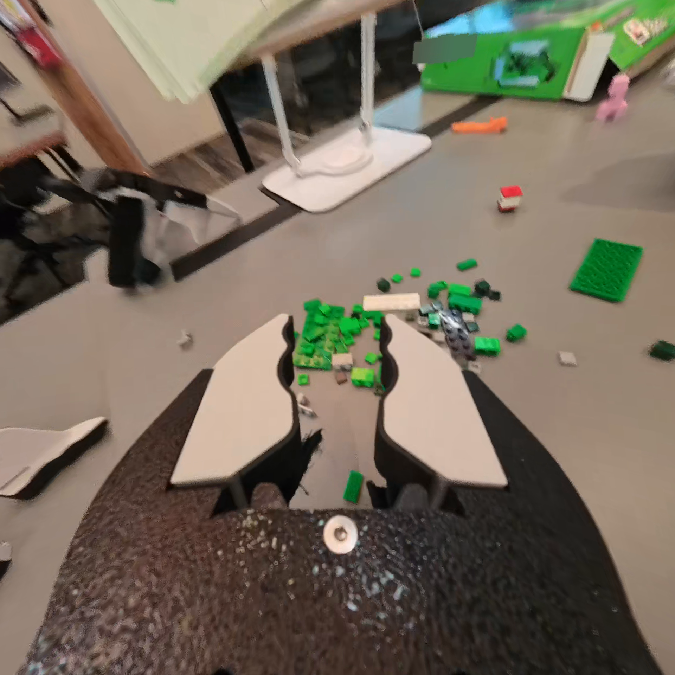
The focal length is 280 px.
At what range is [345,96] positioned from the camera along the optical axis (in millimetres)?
2744

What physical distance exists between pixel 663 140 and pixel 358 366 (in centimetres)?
42.8

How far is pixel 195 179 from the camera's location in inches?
98.44

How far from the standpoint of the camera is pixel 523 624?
0.040 m

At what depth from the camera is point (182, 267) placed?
1.169 ft

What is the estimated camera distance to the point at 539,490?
0.198 feet

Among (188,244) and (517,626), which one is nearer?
(517,626)

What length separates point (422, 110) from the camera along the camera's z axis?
0.502 metres

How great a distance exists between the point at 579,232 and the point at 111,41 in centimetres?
384.4

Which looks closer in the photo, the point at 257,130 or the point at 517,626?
the point at 517,626

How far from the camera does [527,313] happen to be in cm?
22.0

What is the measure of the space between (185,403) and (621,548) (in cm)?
20.4

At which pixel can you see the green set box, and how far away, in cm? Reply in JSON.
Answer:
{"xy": [511, 65], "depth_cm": 43.0}

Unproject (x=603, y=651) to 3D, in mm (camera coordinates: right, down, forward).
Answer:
(36, 43, 38)

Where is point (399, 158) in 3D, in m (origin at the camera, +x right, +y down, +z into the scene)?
(0.088, -0.255, 0.403)

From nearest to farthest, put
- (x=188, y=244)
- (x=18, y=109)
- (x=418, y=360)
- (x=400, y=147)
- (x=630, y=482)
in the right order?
(x=418, y=360) < (x=630, y=482) < (x=188, y=244) < (x=400, y=147) < (x=18, y=109)

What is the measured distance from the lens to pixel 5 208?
1068 mm

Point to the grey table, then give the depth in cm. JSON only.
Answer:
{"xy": [546, 408], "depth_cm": 17.8}

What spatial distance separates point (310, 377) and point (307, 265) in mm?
138
